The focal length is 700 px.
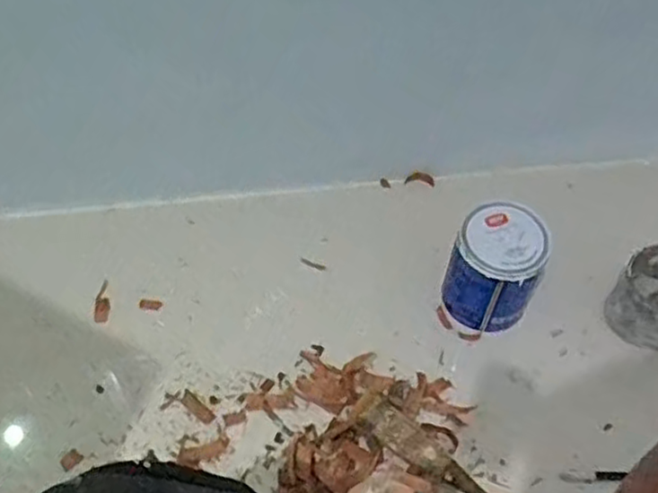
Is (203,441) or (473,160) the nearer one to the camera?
(203,441)

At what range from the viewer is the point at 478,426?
2.659 feet

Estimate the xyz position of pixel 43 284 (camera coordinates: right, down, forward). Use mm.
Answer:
(-362, 48, 879)

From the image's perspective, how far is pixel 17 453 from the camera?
77.2 centimetres

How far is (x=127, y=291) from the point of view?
89.4 centimetres

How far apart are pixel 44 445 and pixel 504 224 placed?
58.1 cm

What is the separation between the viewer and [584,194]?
1078mm

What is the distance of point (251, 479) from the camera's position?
77.4cm

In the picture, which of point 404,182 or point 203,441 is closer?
point 203,441

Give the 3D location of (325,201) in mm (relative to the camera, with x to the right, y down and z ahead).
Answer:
(-5, -63, 978)

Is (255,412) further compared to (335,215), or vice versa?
(335,215)

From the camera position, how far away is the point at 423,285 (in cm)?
93.1

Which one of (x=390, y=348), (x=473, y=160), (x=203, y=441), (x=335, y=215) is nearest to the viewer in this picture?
(x=203, y=441)

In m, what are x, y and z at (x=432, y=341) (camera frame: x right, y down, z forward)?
(0.129, 0.119, 0.882)

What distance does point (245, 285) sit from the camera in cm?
90.9

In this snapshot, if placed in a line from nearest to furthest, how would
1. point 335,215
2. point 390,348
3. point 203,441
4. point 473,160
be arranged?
1. point 203,441
2. point 390,348
3. point 335,215
4. point 473,160

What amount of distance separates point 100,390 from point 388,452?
345mm

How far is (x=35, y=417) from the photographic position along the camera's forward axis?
0.79 meters

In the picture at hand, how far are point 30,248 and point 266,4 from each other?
0.44 meters

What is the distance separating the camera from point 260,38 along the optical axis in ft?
3.15

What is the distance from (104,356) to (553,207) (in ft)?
2.32

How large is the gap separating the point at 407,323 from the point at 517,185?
296 millimetres

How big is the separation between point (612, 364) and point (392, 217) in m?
0.34
